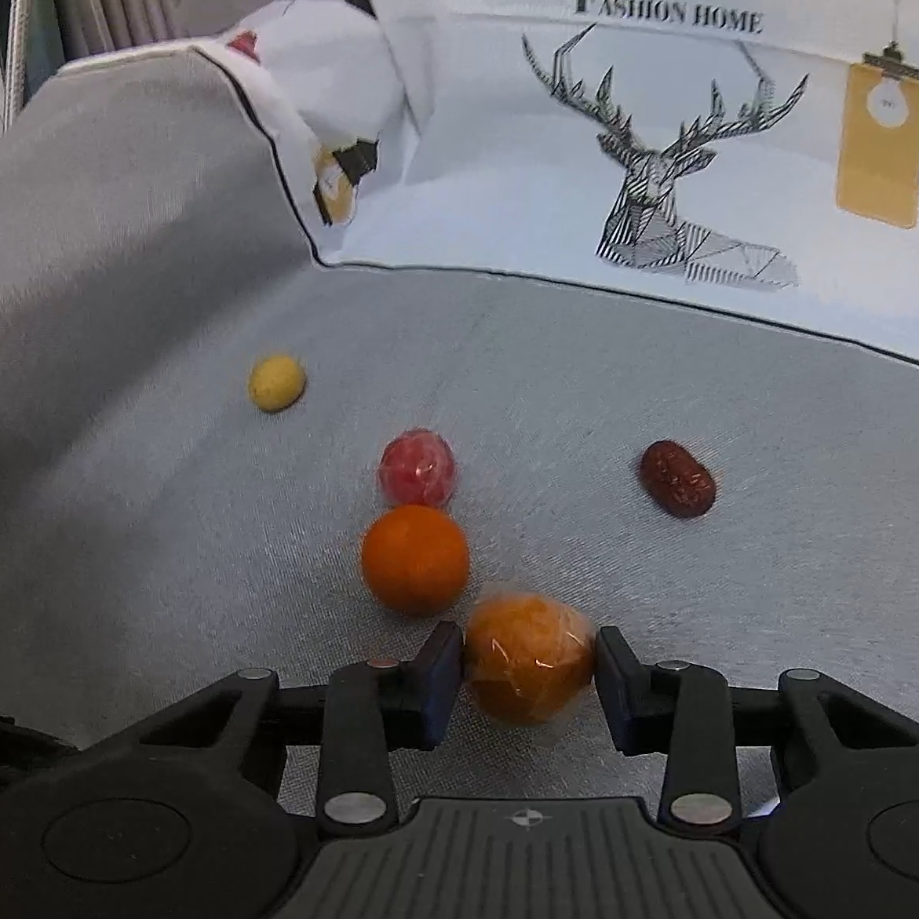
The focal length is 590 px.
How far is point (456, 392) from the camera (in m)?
0.263
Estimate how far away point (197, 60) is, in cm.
20.8
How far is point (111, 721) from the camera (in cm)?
17.1
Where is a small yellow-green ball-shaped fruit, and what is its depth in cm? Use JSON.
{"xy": [275, 383], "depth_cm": 25.2}
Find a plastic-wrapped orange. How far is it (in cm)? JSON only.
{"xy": [528, 645], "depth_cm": 13.4}
